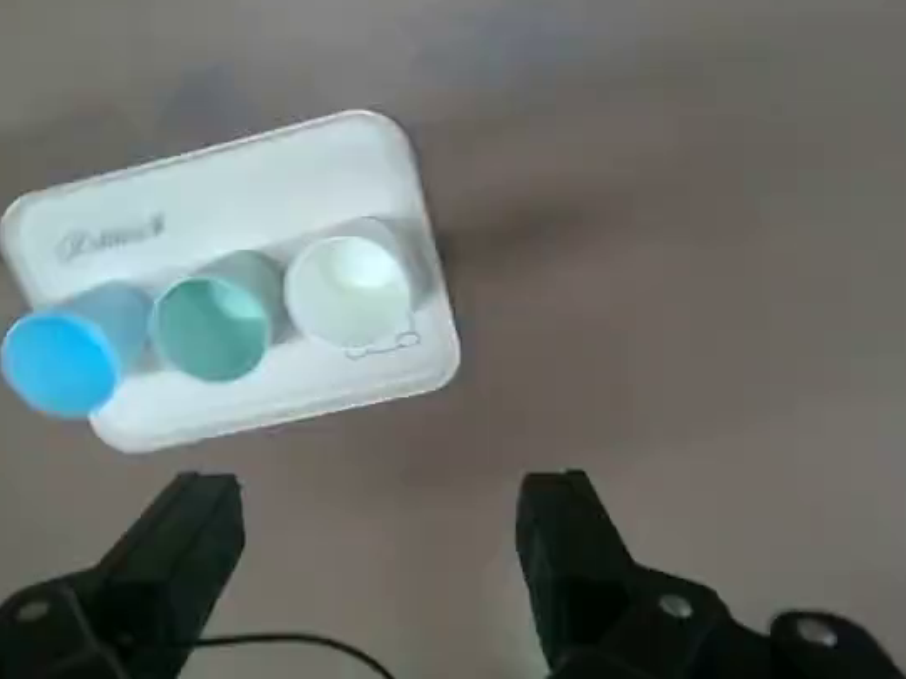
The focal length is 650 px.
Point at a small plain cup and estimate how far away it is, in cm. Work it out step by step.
Position in the image: (349, 292)
Opposite edges: (290, 315), (405, 262)
Apparent size = sqrt((405 - 290)^2 + (315 - 262)^2) = 127 px
Real size: about 9.1 cm
Depth = focal length * real size / apparent size = 650 * 9.1 / 127 = 46.6 cm
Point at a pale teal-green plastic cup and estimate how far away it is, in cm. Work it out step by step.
Position in the image: (215, 322)
Opposite edges: (159, 353), (281, 293)
Apparent size = sqrt((281 - 159)^2 + (353 - 293)^2) = 136 px
Real size: about 9.5 cm
Depth = focal length * real size / apparent size = 650 * 9.5 / 136 = 45.4 cm
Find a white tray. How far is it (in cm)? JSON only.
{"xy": [141, 225], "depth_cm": 47.6}
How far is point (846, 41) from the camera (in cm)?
42.2
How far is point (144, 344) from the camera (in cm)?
48.1
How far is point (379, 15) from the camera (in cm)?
42.4
